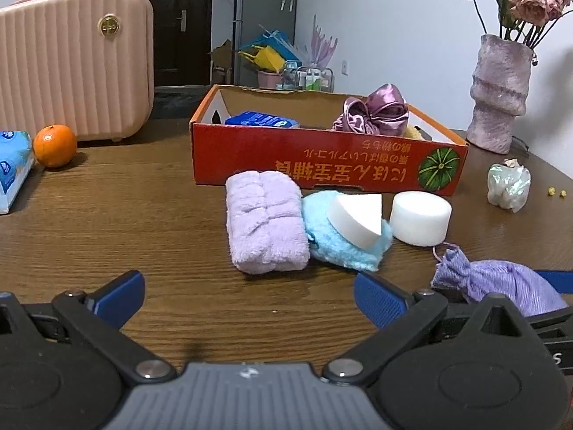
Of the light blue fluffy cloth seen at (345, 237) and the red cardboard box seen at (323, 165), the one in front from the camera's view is the light blue fluffy cloth.
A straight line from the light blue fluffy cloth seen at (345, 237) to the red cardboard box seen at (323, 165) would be 13.0cm long.
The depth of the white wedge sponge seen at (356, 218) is 21.9cm.
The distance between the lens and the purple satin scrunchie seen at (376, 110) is 37.2cm.
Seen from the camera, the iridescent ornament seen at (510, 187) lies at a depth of 31.7cm.
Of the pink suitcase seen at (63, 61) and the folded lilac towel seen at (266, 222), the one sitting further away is the pink suitcase.
